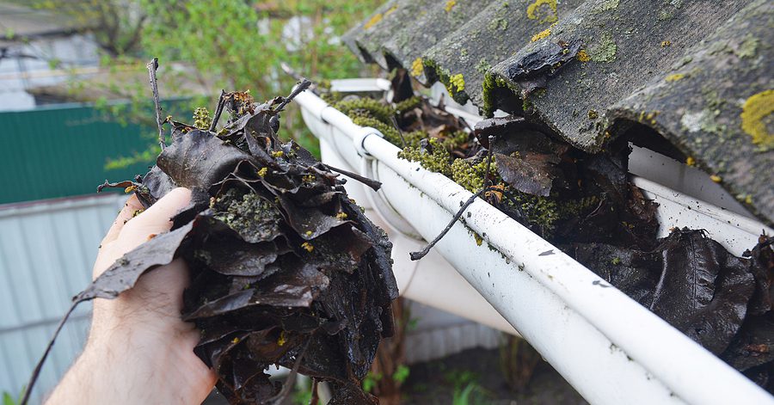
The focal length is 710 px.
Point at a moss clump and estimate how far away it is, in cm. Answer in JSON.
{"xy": [248, 215], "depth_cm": 51.6}
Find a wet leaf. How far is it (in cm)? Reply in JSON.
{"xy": [702, 289], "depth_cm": 50.1}
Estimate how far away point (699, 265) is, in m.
0.51
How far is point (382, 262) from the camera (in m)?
0.57
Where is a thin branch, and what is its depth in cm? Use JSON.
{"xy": [155, 91], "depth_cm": 62.6}
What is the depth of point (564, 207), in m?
0.61
